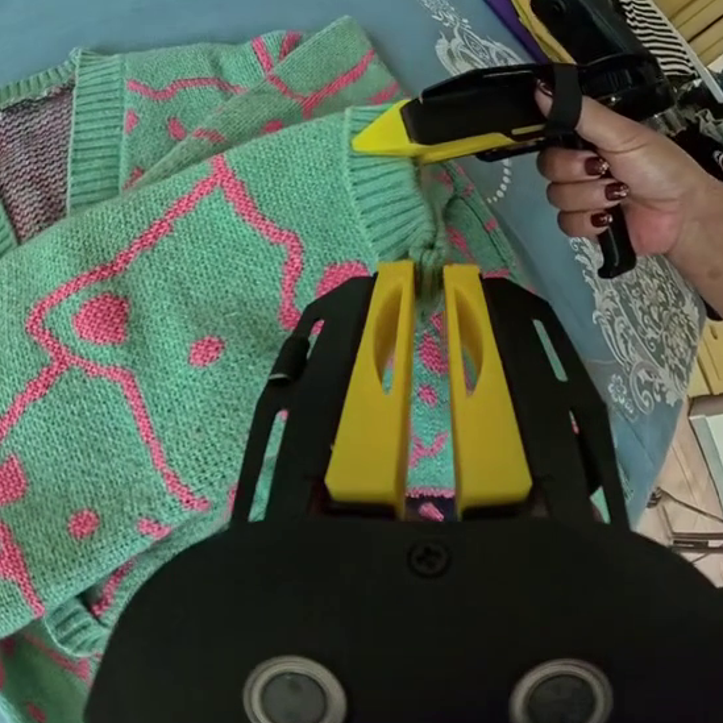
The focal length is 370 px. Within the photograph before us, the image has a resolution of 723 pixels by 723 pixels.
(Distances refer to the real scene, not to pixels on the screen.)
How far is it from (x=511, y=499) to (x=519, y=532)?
0.040ft

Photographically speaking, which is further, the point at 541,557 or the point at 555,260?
the point at 555,260

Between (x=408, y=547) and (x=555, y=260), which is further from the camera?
(x=555, y=260)

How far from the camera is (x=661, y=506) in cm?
139.1

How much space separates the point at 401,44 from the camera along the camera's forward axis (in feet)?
1.325

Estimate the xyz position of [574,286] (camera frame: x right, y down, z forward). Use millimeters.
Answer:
(285, -93, 433)

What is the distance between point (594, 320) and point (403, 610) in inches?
19.70

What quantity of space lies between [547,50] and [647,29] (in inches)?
9.17

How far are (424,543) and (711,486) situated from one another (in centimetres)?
296.1

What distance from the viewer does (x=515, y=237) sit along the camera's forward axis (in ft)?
1.322

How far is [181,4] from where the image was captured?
27.5cm

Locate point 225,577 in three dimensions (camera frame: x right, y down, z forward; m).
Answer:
(-0.023, 0.036, 0.056)

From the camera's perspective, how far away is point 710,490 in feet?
5.588

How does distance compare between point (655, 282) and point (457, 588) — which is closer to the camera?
point (457, 588)

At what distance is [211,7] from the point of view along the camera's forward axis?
29.1 centimetres

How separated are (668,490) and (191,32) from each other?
236.0 centimetres

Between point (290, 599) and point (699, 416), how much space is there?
2.582 metres

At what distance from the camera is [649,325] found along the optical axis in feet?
1.627

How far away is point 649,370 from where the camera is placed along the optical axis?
467 mm

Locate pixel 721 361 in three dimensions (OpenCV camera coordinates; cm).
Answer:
(191.5, 11.9, 139.6)

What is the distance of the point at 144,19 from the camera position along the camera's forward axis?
25.7 centimetres
